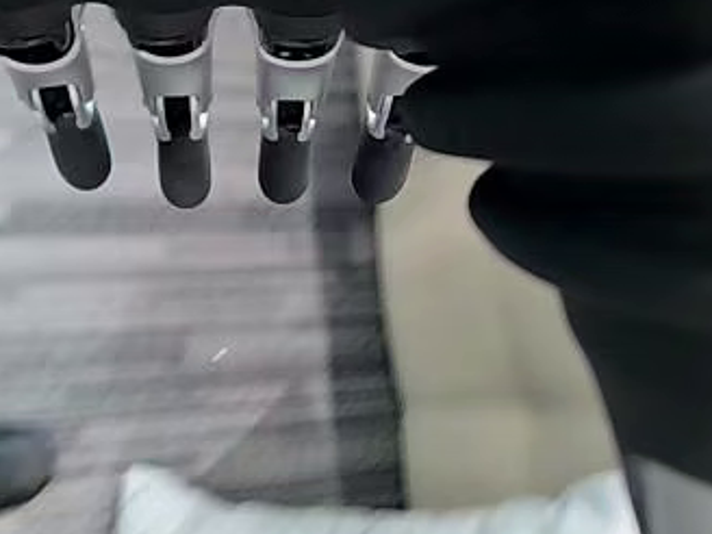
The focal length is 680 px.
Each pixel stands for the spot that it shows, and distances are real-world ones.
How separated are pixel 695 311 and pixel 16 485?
570 mm

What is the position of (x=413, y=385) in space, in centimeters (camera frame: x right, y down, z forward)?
(5.6, 12.0, 68.9)

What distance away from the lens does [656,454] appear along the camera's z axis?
0.07m

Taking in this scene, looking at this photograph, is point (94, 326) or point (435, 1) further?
point (94, 326)

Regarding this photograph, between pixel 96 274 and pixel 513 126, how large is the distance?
599mm

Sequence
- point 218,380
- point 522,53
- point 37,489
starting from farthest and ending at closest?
point 218,380 > point 37,489 > point 522,53

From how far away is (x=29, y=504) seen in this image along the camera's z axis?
536 millimetres

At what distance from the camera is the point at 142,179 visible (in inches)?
25.56

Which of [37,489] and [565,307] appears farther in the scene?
[37,489]

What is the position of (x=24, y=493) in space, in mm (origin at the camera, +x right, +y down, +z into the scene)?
(-269, 185, 516)

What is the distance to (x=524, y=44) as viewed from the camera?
0.06 meters

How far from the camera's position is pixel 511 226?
2.92 inches

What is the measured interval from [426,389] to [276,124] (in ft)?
1.75

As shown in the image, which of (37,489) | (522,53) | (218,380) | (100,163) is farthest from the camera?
(218,380)

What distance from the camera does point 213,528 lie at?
1.823 ft

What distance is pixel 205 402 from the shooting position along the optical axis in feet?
2.05

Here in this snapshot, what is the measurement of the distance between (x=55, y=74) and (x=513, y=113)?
108 mm

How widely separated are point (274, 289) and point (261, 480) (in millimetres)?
190

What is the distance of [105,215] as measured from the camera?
2.045 ft

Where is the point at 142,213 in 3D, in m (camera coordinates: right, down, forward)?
(-0.207, -0.052, 0.641)

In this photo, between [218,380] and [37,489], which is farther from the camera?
[218,380]

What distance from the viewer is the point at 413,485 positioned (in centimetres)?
66.7

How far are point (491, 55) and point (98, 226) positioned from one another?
609 millimetres
